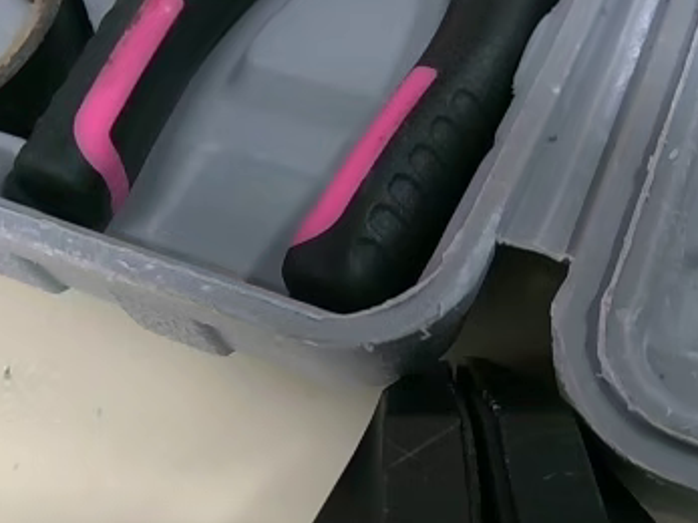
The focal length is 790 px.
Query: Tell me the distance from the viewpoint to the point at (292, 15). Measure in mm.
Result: 120
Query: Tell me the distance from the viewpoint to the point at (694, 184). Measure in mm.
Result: 89
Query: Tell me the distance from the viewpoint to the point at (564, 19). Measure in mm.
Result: 96
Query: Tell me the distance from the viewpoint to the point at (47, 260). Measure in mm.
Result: 92
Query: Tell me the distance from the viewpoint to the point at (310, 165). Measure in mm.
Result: 108
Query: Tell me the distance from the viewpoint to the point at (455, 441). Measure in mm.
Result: 70
